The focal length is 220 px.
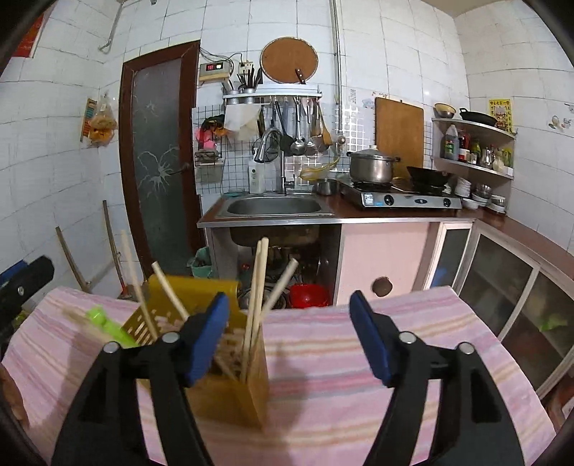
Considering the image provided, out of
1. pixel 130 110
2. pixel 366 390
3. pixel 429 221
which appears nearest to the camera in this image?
pixel 366 390

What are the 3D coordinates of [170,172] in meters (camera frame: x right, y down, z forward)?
(-0.807, -0.429, 1.329)

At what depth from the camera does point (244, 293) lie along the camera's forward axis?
1202 mm

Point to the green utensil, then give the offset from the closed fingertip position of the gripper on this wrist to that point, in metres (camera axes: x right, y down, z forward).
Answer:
(107, 323), offset (-0.173, 0.047, 0.016)

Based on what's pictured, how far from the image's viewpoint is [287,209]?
105.5 cm

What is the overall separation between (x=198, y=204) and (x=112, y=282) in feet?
3.410

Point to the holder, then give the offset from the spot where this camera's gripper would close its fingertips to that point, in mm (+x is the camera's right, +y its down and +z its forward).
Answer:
(230, 394), offset (-50, 97, 16)

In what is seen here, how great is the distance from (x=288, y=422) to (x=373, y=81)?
1725mm

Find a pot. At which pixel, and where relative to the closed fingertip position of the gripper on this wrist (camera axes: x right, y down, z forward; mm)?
(373, 168), offset (426, -369, 884)

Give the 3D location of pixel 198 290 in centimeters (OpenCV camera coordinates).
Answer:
(-9.0, 5.6, 20.3)

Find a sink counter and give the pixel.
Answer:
(276,208)

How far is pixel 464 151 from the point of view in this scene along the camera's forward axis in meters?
1.168

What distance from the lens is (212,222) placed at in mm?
874

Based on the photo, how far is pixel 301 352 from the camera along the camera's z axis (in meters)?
0.298

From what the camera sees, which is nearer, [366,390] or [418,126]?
[366,390]

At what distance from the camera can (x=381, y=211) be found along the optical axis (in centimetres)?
99.7

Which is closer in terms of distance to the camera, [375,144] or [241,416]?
[241,416]

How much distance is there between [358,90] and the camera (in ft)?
3.937

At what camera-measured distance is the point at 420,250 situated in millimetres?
1111

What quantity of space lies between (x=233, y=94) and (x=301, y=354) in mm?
1322

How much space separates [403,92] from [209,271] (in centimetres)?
179.5
